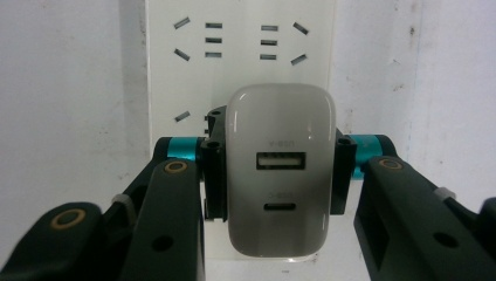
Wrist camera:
[request] what is distance between the strip seen at (x=240, y=40) and the white USB charger seen at (x=281, y=117)
I need it in cm.
[reply] Best guess: 5.3 cm.
[request] How long is it, the white USB charger seen at (x=281, y=117), in cm?
[reply] Approximately 6.0 cm.
[request] the strip seen at (x=240, y=40) vs the white USB charger seen at (x=281, y=117), which is further away
[reply] That's the strip.
